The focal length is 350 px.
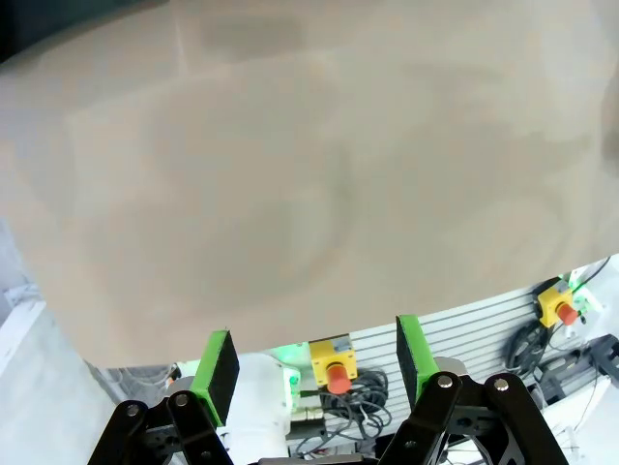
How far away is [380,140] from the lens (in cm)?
32.1

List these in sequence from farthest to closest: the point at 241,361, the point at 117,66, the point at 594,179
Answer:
1. the point at 241,361
2. the point at 594,179
3. the point at 117,66

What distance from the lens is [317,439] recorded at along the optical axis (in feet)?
2.457

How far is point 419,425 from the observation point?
0.258ft

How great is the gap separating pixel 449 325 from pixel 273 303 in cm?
41.1

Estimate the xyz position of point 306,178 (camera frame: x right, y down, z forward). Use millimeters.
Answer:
(-5, -56, 329)

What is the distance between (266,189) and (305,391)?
46.1 centimetres

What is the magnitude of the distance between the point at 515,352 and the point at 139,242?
0.772m

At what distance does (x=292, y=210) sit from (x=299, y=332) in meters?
0.159

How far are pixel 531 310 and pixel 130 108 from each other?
810 millimetres

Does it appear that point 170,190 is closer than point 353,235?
Yes

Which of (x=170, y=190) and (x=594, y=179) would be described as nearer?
(x=170, y=190)

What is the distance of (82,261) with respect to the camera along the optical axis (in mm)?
331

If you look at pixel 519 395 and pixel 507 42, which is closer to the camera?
pixel 519 395

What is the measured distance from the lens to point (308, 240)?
1.179 ft

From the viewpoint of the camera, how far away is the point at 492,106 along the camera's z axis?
1.039 feet

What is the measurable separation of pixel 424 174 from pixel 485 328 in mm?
478

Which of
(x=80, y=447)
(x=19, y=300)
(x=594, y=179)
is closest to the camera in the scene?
(x=594, y=179)

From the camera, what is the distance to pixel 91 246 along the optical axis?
32.6 cm

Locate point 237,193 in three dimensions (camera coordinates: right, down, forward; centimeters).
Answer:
(-7.0, -4.2, 32.6)

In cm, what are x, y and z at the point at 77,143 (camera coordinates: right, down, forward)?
(-22.4, -9.0, 27.7)

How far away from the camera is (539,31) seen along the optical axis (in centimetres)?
28.0

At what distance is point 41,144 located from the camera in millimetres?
268
